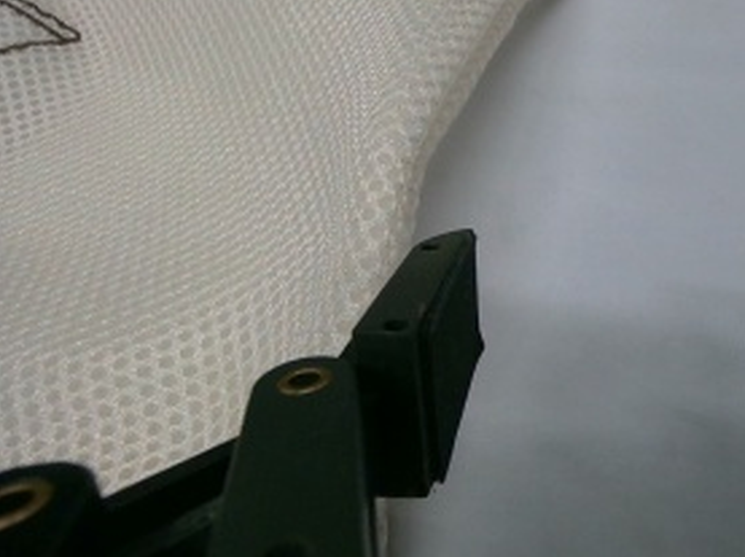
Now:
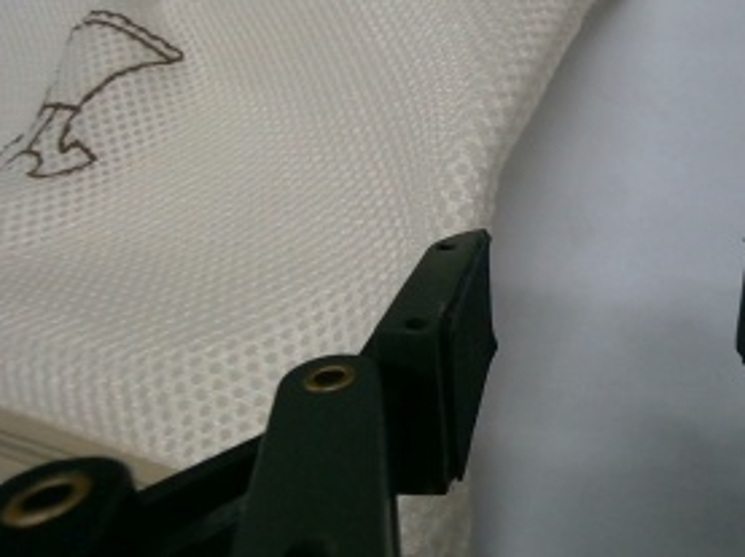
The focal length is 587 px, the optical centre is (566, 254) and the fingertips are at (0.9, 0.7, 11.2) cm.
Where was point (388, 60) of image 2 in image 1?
[311, 47]
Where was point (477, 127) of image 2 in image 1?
[401, 116]
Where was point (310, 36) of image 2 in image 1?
[227, 20]
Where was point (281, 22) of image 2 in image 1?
[194, 5]
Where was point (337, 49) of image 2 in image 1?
[256, 35]
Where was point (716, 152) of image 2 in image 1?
[653, 153]
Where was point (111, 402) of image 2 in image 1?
out of view
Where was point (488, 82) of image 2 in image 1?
[415, 70]
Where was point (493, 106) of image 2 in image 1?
[419, 95]
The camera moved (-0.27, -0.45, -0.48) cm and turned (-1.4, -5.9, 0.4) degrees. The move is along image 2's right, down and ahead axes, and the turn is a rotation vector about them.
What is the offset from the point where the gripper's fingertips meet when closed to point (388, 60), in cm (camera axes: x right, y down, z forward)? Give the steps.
Same point in image 1: (311, 47)
Lens distortion: small
Without the rotation = (311, 47) rotated by (1.4, 5.9, -0.4) degrees = (377, 41)
Shift in y = 41 − 60 = -19 px
Pixels from centre = 41 − 254 = -213 px
Depth = (focal length × move down − pixels from centre × move ahead) / shift = (587 × (-0.45) − (-213) × (-0.48)) / (-19) = (-264.15 − 102.24) / (-19) = -366.39 / (-19) = 19.3 cm
Right of the camera = (x − centre x) × depth / focal length = (388 − 566) × 19.3 / 587 = -5.9 cm
Down from the camera = (y − centre y) × depth / focal length = (60 − 254) × 19.3 / 587 = -6.4 cm
From the fingertips = (right, down, depth) − fingertips = (-5.9, -6.4, 19.3) − (0.9, 0.7, 11.2) = (-6.8, -7.1, 8.1) cm
Between the fingers? no
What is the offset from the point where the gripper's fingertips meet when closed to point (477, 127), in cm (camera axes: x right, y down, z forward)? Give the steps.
Same point in image 1: (401, 116)
Lens distortion: small
Without the rotation = (401, 116) rotated by (1.4, 5.9, -0.4) degrees = (463, 105)
Shift in y = 105 − 127 = -22 px
Pixels from centre = 105 − 254 = -149 px
Depth = (focal length × move down − pixels from centre × move ahead) / shift = (587 × (-0.45) − (-149) × (-0.48)) / (-22) = (-264.15 − 71.52) / (-22) = -335.67 / (-22) = 15.3 cm
Right of the camera = (x − centre x) × depth / focal length = (477 − 566) × 15.3 / 587 = -2.3 cm
Down from the camera = (y − centre y) × depth / focal length = (127 − 254) × 15.3 / 587 = -3.3 cm
From the fingertips = (right, down, depth) − fingertips = (-2.3, -3.3, 15.3) − (0.9, 0.7, 11.2) = (-3.2, -4.0, 4.1) cm
Between the fingers? no
